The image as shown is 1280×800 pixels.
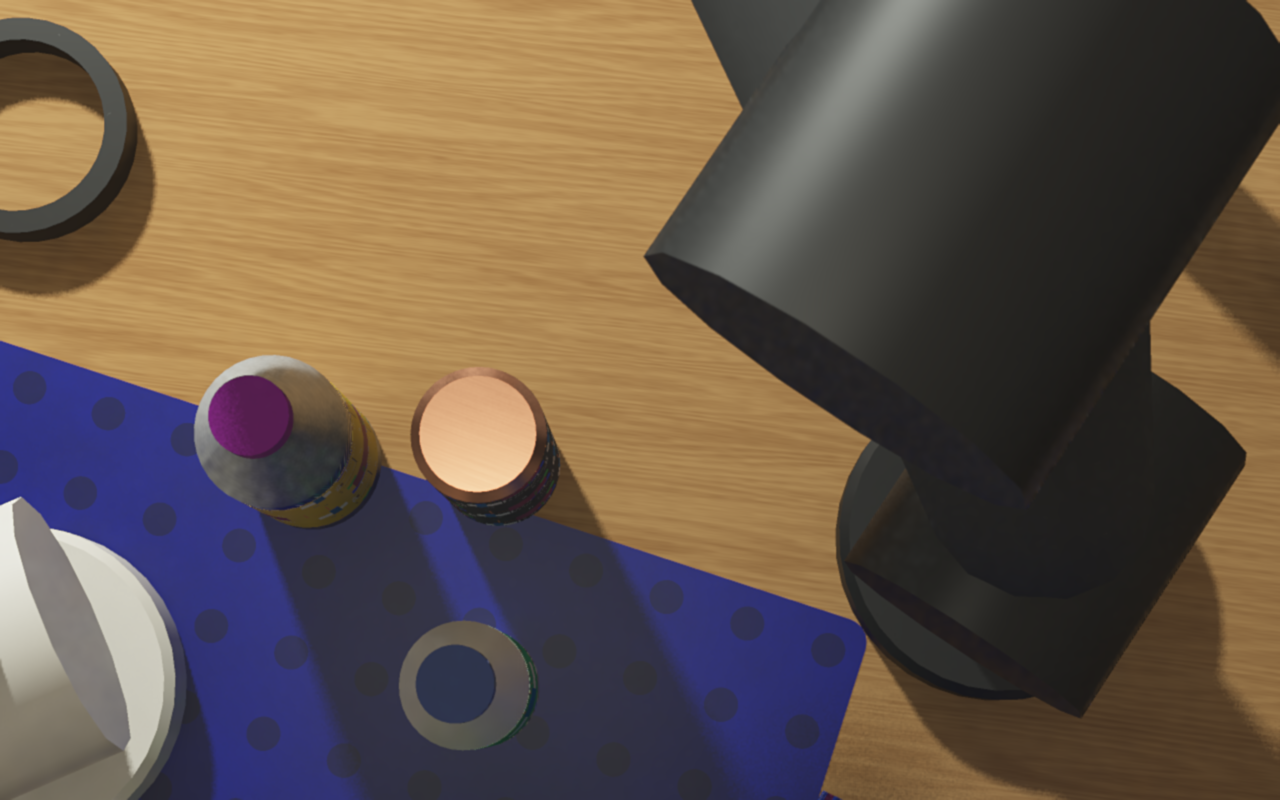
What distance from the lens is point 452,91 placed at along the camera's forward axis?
118.8 centimetres

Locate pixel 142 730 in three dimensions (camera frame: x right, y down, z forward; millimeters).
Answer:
(-208, 138, 1122)

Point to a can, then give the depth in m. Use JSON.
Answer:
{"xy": [486, 445], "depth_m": 1.035}

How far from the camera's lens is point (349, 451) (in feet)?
3.473

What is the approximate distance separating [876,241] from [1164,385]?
0.414m

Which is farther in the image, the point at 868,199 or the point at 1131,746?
the point at 1131,746

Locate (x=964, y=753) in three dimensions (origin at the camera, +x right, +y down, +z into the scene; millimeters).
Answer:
(139, 152, 1152)

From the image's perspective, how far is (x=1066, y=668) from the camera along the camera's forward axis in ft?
3.129

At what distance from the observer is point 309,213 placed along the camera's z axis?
1.183 meters

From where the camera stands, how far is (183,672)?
3.770 feet

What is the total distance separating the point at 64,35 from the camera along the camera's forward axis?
1.169 metres

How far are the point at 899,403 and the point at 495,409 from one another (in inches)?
18.40

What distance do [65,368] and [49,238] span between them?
0.058m

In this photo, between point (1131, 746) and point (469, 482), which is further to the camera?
point (1131, 746)

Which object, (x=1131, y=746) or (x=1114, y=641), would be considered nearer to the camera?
(x=1114, y=641)

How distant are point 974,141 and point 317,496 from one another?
0.534 m

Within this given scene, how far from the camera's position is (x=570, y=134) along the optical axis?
3.889 feet

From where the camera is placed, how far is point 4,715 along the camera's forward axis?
3.153 ft
